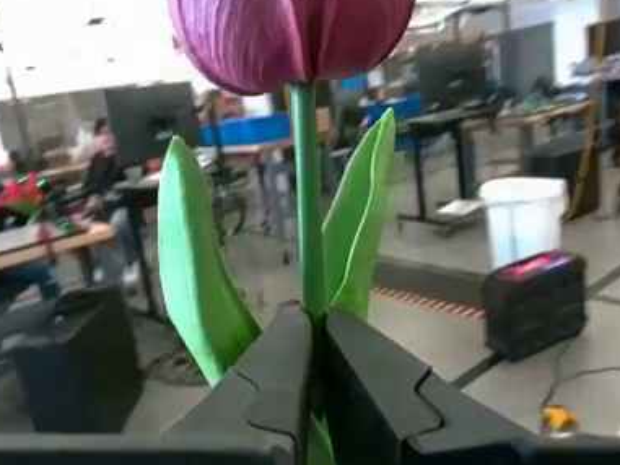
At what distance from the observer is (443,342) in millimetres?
2642

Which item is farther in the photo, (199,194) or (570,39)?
(570,39)

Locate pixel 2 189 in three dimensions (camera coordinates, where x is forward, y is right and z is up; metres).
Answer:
(2.615, -1.603, 0.225)

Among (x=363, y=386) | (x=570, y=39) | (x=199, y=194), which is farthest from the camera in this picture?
(x=570, y=39)

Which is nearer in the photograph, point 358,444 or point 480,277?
point 358,444

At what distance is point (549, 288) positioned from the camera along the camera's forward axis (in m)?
2.374

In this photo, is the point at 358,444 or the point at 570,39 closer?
the point at 358,444

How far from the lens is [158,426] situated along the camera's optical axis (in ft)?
7.364

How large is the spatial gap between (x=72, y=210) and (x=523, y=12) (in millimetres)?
4431

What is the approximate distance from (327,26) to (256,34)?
0.012 metres

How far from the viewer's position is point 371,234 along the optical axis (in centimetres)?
11.6

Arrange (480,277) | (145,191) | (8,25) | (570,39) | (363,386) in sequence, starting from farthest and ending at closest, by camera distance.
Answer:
(570,39)
(8,25)
(480,277)
(145,191)
(363,386)

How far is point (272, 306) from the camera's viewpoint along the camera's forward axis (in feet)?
11.118

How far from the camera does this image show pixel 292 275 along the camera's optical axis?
3920mm

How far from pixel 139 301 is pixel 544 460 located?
341.9cm

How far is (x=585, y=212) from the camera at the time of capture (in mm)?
4183

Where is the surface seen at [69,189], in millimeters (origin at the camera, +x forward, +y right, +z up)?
(2751, -1305, 233)

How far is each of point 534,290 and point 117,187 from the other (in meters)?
2.238

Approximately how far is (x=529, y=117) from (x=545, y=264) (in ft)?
8.314

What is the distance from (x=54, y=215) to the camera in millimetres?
2691

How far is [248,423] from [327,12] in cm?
6.5

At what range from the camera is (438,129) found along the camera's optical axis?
13.548ft

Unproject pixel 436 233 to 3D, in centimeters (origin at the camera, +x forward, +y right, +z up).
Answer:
(437.2, 101.9, -0.7)
